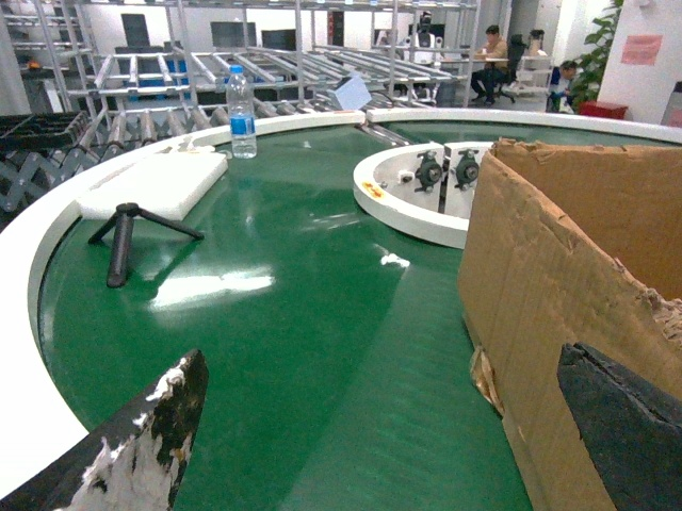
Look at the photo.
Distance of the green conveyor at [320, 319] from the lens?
approx. 49.7 centimeters
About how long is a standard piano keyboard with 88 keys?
It is a little over 1.2 metres long.
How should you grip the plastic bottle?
Gently around its sides, without squeezing hard
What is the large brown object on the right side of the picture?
An open cardboard box
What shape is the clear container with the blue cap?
Roughly cylindrical
